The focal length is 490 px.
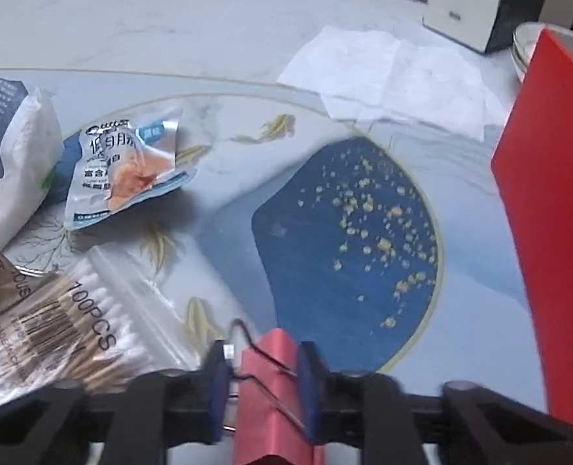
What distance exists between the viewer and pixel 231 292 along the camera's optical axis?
0.749 feet

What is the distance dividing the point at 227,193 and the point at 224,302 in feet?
0.25

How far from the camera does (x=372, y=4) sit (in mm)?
538

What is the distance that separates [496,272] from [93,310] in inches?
8.19

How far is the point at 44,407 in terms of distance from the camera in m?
0.08

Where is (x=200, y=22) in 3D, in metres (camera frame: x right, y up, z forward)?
(-0.085, 0.211, 0.453)

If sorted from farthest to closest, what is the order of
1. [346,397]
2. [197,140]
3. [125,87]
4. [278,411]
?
1. [125,87]
2. [197,140]
3. [278,411]
4. [346,397]

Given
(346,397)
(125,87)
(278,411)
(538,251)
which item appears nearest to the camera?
(346,397)

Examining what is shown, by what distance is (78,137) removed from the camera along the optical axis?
30.3cm

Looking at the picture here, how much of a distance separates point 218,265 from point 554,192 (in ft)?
0.59

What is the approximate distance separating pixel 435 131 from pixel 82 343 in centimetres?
28.1

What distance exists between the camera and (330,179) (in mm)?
295

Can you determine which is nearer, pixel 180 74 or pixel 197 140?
pixel 197 140

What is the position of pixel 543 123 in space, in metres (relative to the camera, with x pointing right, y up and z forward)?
(0.148, 0.062, 0.247)

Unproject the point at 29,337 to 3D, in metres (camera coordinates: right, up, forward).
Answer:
(-0.102, -0.041, 0.171)

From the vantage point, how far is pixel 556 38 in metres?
0.24

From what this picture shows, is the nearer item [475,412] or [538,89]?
[475,412]

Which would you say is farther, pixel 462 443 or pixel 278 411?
pixel 278 411

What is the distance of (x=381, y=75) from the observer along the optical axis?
0.39 metres

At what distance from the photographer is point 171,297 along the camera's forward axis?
222mm

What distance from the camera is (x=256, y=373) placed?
0.481 ft

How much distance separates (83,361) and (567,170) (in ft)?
0.79

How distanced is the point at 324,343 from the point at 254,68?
25.8cm
